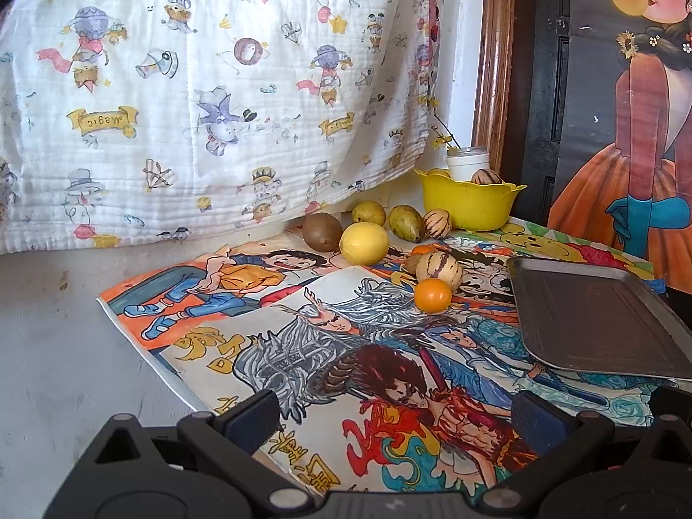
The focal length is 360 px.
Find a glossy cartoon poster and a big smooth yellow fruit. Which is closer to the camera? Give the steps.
Glossy cartoon poster: pixel (657, 156), depth ~ 71.7 cm
Big smooth yellow fruit: pixel (363, 242), depth ~ 41.7 cm
Depths: 41.7 < 71.7
Closer: big smooth yellow fruit
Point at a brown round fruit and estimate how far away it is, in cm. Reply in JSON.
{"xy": [322, 231], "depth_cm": 46.0}
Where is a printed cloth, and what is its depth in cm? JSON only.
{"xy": [172, 100], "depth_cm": 26.1}
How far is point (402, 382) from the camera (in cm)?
21.8
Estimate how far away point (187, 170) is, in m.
0.301
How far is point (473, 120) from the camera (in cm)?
75.0
